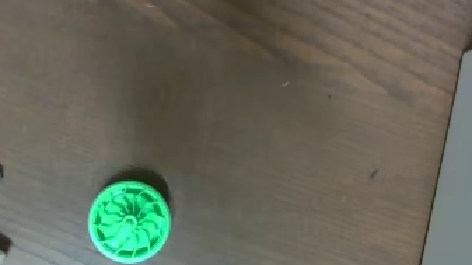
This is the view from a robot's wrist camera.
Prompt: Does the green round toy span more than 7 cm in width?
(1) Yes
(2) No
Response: (2) No

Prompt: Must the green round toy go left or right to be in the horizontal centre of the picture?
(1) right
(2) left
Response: (1) right

